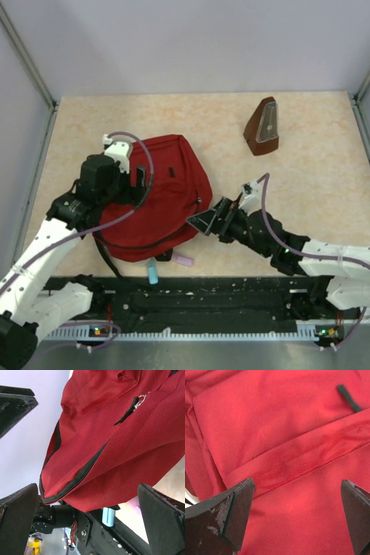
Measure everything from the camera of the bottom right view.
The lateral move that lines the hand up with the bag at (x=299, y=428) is 0.4 cm right.
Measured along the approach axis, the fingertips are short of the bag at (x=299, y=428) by 9.1 cm.
